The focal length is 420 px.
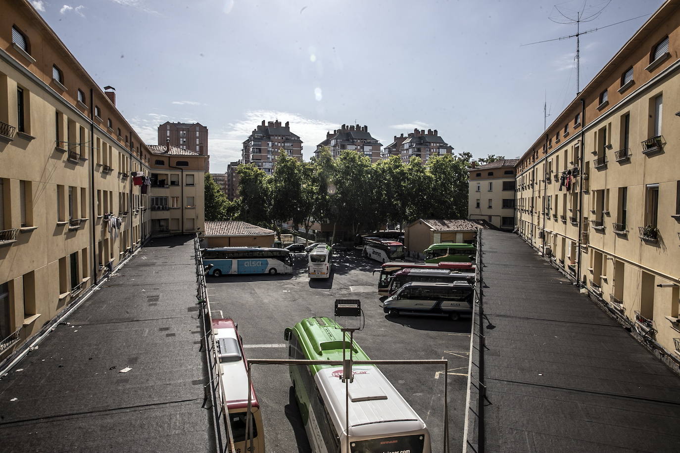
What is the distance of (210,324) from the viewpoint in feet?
33.9

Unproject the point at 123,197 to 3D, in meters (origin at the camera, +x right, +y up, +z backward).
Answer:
(-12.55, 1.68, -24.58)

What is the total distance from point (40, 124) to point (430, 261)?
103 ft

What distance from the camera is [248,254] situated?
34.2 metres

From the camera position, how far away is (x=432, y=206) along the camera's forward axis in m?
54.8

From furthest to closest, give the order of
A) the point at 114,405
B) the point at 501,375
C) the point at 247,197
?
the point at 247,197 → the point at 501,375 → the point at 114,405

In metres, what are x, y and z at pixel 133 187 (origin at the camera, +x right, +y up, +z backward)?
(-13.82, 2.60, -28.36)

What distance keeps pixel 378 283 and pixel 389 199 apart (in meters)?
24.1

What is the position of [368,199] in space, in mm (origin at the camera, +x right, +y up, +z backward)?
(3549, 3306, -51969)

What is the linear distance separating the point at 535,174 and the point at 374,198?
2273 centimetres

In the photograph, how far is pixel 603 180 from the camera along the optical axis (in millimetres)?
15398

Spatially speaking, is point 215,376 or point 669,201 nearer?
point 215,376

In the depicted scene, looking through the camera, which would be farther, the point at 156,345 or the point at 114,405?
the point at 156,345

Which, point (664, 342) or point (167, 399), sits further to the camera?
point (664, 342)

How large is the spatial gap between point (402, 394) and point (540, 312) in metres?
5.03

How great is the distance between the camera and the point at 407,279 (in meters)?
24.9

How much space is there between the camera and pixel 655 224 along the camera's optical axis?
432 inches

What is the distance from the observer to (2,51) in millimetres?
8852

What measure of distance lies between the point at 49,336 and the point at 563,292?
17038 mm

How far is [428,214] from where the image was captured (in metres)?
54.8

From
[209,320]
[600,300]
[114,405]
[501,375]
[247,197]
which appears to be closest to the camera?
[114,405]

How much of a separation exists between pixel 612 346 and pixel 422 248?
34545 mm

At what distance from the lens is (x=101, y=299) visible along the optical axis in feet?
46.3
